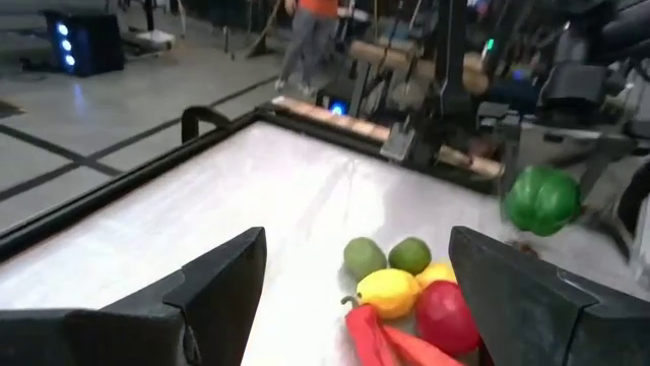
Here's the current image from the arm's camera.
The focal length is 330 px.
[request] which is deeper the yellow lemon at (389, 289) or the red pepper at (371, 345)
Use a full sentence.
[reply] In this photo, of the yellow lemon at (389, 289) and the red pepper at (371, 345), the more distant one is the yellow lemon.
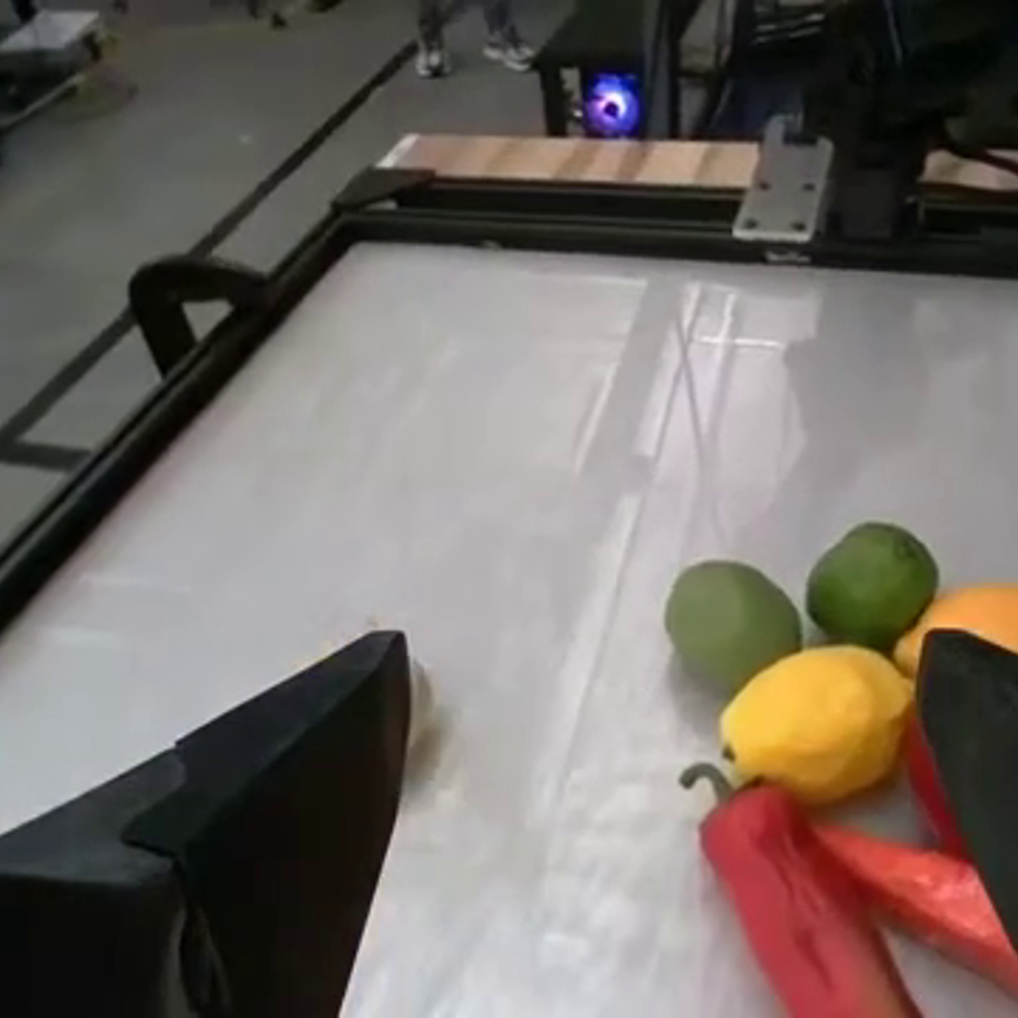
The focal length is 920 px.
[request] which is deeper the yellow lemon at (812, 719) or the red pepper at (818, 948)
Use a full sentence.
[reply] In this photo, of the yellow lemon at (812, 719) and the red pepper at (818, 948), the more distant one is the yellow lemon.
